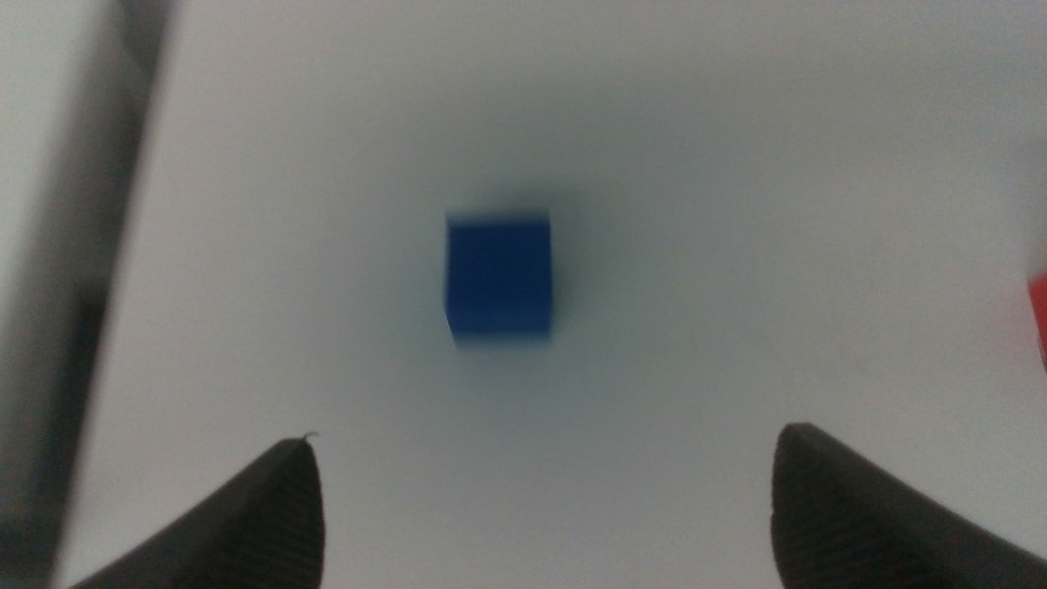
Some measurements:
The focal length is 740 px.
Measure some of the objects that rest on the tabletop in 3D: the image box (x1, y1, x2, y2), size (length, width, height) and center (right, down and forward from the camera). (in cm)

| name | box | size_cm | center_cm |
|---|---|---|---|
| blue cube | [445, 214, 553, 340] | [4.6, 4.6, 5.7] | [-1.1, -0.2, 35.5] |

